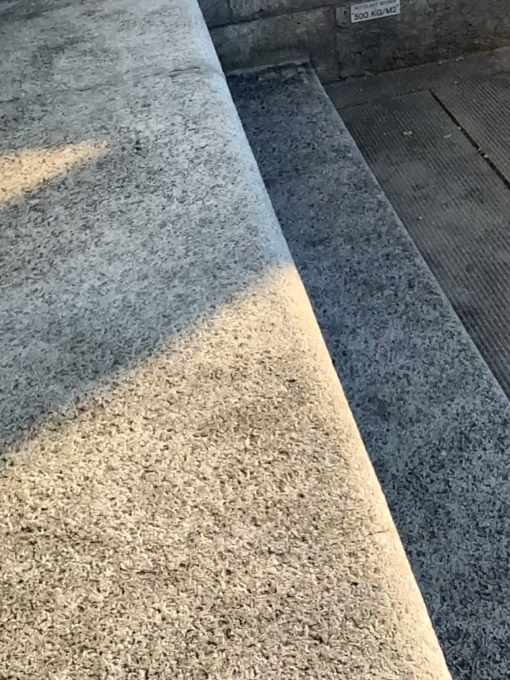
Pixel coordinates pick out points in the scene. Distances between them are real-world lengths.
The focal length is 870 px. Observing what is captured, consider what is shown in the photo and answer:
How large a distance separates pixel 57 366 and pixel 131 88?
0.85m

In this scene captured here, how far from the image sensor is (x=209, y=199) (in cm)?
137

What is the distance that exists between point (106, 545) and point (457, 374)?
3.73 ft

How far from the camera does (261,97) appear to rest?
3.00 m

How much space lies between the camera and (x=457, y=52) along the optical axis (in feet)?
10.7

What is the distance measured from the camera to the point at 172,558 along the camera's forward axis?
85cm

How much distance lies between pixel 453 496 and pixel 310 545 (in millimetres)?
778

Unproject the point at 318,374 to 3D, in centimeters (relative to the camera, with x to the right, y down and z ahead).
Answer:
(8, 4, 104)

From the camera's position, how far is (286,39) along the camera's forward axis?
124 inches

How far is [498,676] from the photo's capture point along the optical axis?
1294 mm

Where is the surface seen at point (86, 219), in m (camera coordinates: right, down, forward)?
(-0.26, -0.19, 1.37)

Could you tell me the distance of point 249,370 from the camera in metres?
1.06

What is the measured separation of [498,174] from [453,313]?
2.30 ft

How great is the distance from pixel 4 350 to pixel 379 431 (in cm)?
82

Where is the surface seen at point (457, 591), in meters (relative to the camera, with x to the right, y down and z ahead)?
(0.33, 0.41, 1.41)

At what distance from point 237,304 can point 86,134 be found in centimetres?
63

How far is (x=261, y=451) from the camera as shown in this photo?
948 mm

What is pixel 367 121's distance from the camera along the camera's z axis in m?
2.98
